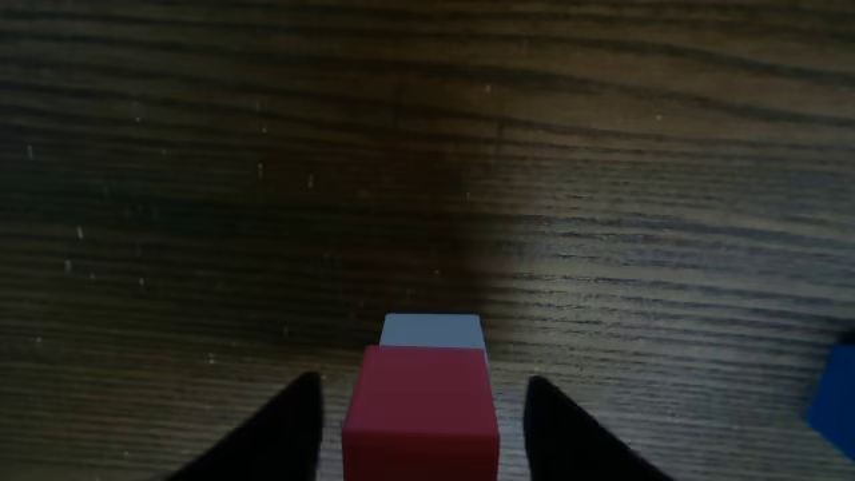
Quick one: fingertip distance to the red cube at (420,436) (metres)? 0.028 m
